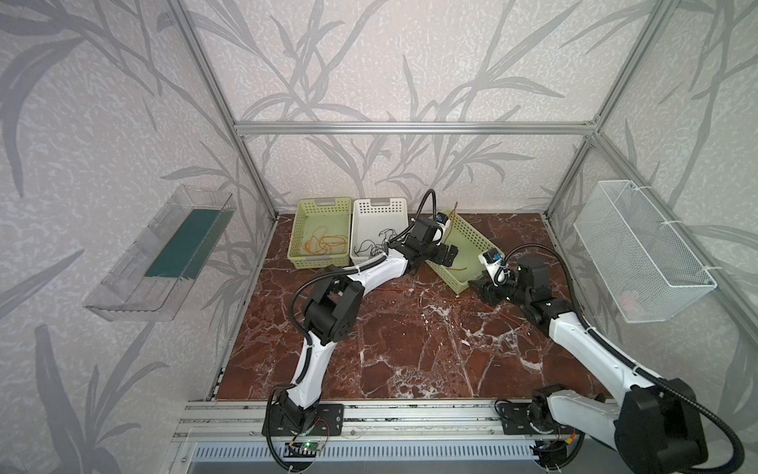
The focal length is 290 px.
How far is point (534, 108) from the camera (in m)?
0.947
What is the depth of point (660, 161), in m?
0.762
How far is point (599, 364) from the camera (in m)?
0.489
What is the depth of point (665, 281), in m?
0.606
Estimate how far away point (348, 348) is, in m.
0.879
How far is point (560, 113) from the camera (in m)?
0.953
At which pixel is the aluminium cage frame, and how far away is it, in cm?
(719, 265), 61.7 cm
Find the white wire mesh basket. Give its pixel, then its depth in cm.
(655, 274), 62.6 cm
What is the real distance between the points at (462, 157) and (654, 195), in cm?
57.3
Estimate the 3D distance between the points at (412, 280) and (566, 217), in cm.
69.2
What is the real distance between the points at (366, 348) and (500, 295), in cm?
42.6
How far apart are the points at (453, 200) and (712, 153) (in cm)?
75.1
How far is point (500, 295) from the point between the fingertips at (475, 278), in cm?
11.8
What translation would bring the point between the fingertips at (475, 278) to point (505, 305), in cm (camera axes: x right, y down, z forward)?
12.9, 10.6, 11.5
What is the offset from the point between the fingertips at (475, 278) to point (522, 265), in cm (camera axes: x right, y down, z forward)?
5.8, -5.6, -18.7
